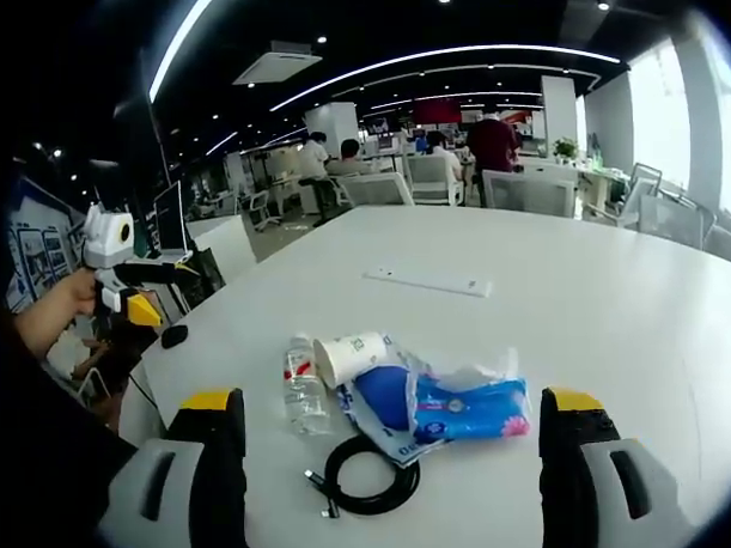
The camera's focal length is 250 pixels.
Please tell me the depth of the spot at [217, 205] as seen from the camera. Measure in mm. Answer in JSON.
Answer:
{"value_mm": 4188}
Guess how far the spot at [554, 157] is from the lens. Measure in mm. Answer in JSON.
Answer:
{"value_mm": 2447}
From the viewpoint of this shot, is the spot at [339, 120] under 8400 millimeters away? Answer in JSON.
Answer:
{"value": true}
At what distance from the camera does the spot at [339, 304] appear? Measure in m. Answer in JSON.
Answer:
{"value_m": 0.55}
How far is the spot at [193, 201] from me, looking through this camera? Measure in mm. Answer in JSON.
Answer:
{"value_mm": 4651}
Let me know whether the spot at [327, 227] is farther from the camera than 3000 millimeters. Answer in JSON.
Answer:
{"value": false}
